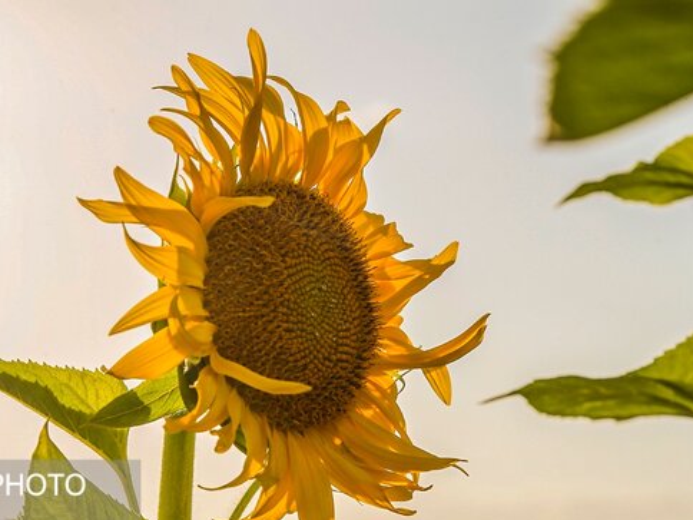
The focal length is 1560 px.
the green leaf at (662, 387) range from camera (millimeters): 745
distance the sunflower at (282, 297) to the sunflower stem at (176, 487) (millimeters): 113
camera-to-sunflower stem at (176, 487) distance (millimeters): 780
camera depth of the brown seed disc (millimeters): 815
